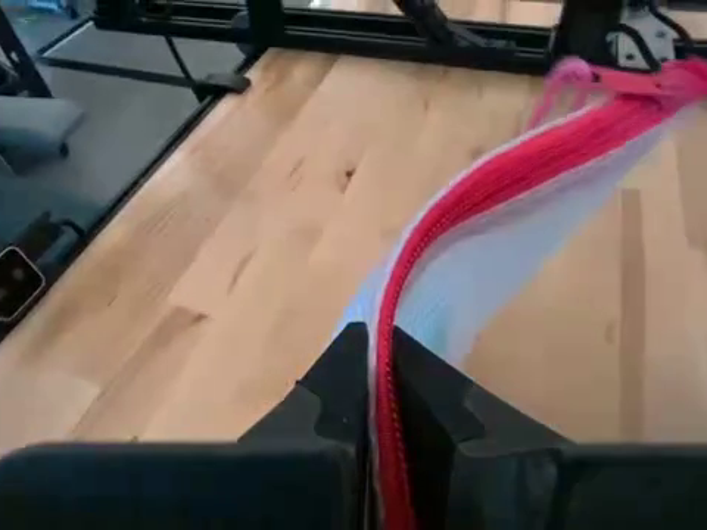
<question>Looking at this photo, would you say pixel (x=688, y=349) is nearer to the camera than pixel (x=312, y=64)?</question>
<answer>Yes</answer>
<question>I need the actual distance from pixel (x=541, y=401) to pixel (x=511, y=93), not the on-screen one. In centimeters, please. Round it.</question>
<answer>33 centimetres</answer>
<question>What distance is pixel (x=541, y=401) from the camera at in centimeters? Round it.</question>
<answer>29 centimetres</answer>
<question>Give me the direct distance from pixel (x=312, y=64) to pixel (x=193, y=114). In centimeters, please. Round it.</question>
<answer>15 centimetres</answer>
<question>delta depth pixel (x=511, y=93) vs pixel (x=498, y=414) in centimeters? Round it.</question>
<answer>43 centimetres</answer>
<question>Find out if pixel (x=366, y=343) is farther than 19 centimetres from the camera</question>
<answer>No</answer>
